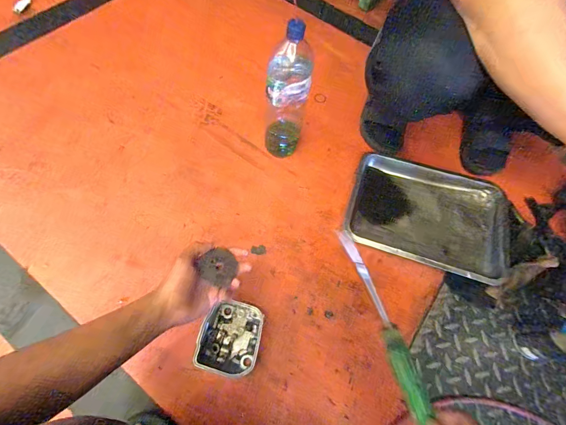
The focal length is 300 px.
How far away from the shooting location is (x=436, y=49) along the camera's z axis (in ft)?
2.45

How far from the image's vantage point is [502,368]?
23.35 inches

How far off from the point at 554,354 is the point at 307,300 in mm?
491

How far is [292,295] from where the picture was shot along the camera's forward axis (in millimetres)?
616

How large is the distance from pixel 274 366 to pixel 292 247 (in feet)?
0.78

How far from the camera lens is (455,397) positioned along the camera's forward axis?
0.56 meters

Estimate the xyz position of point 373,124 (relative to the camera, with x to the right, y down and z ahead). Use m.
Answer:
(0.243, -0.236, 0.808)

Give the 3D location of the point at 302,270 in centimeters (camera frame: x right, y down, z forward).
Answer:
(4.2, 12.3, 63.3)

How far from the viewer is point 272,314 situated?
605mm

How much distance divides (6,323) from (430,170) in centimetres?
100.0

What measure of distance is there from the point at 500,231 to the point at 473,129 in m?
0.31

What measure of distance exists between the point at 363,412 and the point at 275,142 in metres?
0.59

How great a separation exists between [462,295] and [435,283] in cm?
5.6

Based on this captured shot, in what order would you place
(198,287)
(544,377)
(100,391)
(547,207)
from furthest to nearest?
(547,207) > (544,377) > (100,391) > (198,287)

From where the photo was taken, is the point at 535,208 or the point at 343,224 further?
the point at 535,208

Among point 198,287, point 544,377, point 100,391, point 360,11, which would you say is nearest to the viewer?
point 198,287

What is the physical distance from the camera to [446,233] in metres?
0.69

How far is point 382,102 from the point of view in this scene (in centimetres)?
79.8

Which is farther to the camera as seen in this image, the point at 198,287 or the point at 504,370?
the point at 504,370

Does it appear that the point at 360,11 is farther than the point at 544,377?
Yes

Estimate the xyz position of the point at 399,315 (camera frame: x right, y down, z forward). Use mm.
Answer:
(240, 213, 615)

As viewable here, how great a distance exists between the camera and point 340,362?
22.43 inches

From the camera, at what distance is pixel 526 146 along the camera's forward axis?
773 mm
